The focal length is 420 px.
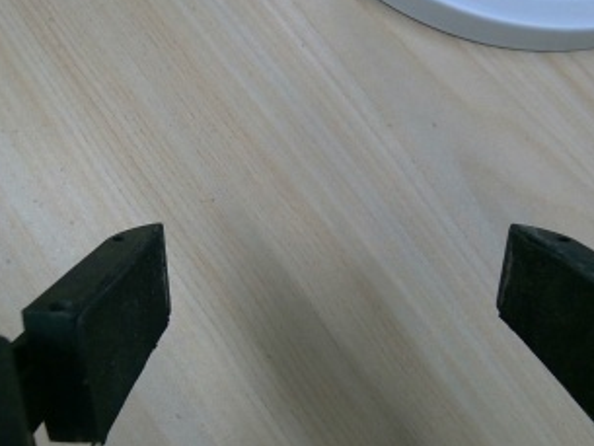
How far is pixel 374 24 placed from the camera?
0.15 m

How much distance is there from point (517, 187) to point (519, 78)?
0.04 metres

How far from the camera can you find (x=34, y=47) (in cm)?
15.0

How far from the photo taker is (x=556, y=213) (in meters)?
0.15

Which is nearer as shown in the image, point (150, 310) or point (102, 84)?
point (150, 310)

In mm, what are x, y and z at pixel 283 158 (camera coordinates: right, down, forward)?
(-5, -22, 146)

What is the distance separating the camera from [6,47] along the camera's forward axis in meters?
0.15

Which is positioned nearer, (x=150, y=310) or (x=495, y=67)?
(x=150, y=310)

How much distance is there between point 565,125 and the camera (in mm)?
151

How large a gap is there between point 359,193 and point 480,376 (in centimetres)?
7.2

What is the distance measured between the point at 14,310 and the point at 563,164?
193mm

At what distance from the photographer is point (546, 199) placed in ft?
0.48

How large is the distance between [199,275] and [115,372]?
0.07m

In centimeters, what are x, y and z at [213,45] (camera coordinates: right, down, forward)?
(-3.0, -6.4, 15.2)

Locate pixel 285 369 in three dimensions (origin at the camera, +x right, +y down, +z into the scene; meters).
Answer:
(-0.004, 0.047, 0.137)

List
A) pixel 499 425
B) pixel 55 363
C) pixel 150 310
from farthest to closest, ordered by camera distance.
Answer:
1. pixel 499 425
2. pixel 150 310
3. pixel 55 363

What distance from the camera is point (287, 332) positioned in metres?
0.14

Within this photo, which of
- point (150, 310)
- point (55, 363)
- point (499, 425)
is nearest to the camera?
point (55, 363)

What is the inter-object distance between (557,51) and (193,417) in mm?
180

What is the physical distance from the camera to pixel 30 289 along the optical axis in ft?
0.45

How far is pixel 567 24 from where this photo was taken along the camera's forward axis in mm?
143

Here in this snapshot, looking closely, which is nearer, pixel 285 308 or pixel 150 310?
pixel 150 310

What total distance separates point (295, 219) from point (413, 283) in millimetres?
45
